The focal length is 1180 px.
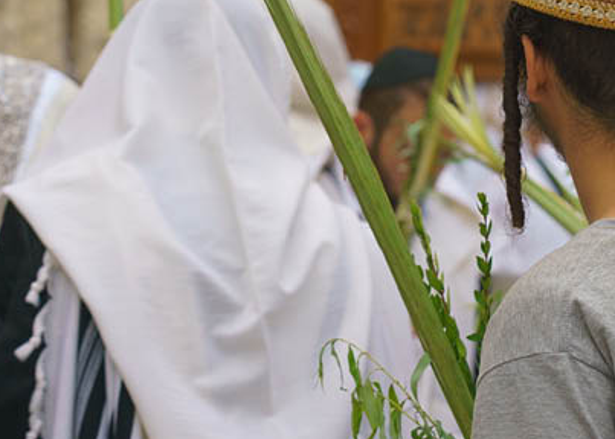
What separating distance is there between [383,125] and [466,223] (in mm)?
402

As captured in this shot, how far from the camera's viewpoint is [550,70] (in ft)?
3.92

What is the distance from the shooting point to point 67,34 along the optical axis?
27.7 feet

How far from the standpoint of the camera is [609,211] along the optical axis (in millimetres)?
1179

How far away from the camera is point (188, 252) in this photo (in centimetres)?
188

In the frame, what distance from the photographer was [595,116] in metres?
1.18

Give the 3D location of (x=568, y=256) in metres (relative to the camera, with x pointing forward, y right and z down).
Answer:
(1.10, 0.25, 0.04)

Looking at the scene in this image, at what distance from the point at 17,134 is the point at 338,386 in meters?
1.10

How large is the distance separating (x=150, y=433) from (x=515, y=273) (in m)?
1.70

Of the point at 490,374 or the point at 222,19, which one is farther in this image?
the point at 222,19

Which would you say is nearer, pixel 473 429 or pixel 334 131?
pixel 473 429

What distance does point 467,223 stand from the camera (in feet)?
11.2

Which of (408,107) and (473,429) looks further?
(408,107)

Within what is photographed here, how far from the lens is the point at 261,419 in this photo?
191 cm

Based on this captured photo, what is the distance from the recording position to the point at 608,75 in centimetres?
115

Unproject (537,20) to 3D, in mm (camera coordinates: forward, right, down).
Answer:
(1185, 234, -202)

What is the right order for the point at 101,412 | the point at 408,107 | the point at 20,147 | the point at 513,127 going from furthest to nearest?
the point at 408,107
the point at 20,147
the point at 101,412
the point at 513,127

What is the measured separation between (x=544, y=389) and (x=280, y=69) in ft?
4.17

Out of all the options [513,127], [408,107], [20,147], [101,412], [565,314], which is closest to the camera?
[565,314]

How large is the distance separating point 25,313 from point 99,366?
0.15 metres

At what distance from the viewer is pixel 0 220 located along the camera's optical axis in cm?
215

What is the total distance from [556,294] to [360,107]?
8.57 feet

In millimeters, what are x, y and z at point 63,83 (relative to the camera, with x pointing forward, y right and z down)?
(2738, -555, -312)
